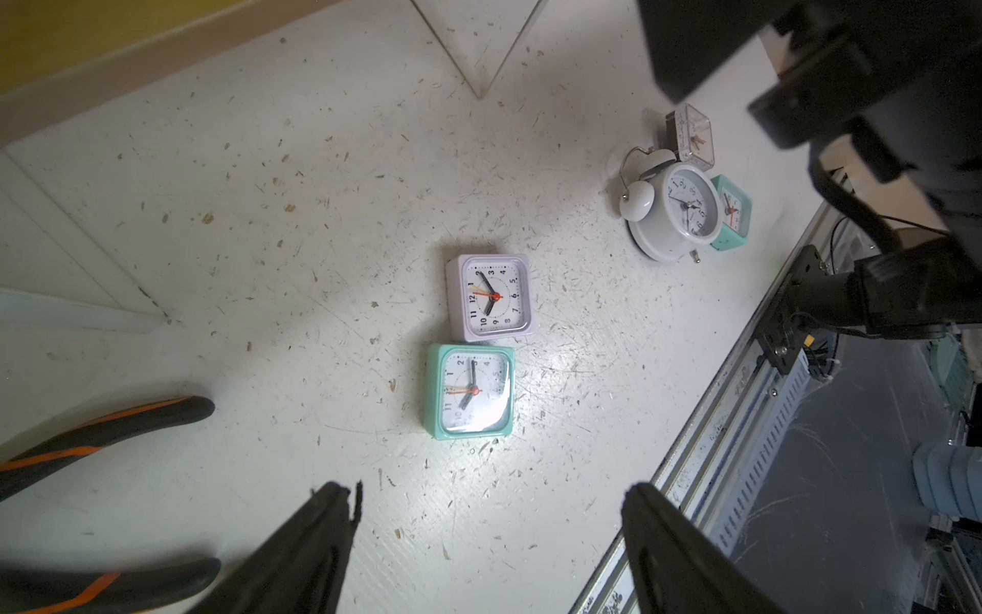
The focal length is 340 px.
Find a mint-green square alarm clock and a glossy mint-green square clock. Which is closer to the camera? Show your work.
Mint-green square alarm clock: at (738, 203), depth ≈ 39.6 cm
Glossy mint-green square clock: at (468, 408), depth ≈ 23.3 cm
Depths: 23.3 < 39.6
Closer to the camera: glossy mint-green square clock
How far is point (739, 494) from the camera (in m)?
0.371
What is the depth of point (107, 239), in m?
0.187
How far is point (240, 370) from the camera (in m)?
0.205
